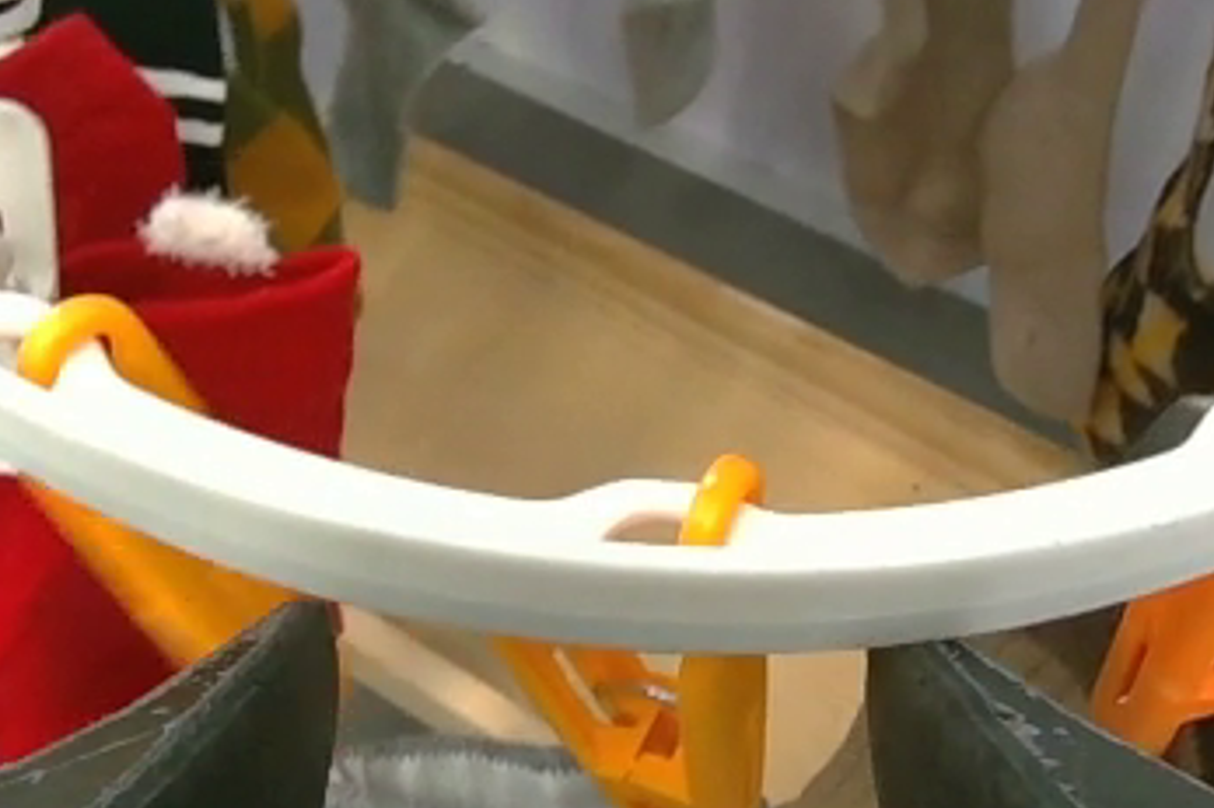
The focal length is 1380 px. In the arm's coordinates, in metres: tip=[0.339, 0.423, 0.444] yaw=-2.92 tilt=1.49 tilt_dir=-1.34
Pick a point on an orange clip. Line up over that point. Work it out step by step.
Orange clip: pixel (187, 599)
Going straight down, the gripper lands at: (598, 631)
Error right in the image ≈ -0.044 m
Error up in the image ≈ 0.003 m
Image right, in the arm's axes = (cos(yaw), sin(yaw)) = (cos(-2.92), sin(-2.92)) = (-0.976, -0.220)
Image up, in the arm's axes = (-sin(yaw), cos(yaw)) = (0.220, -0.976)
Move = error right × image right + error up × image up = -0.044 × (-0.976, -0.220) + 0.003 × (0.220, -0.976) = (0.044, 0.007) m
Target = tip + move = (0.339, 0.423) + (0.044, 0.007) = (0.383, 0.430) m
Distance to move = √(0.044² + 0.007²) = 0.045 m
Lined up before the move (within 0.02 m)? 0.045 ≥ 0.02, so no
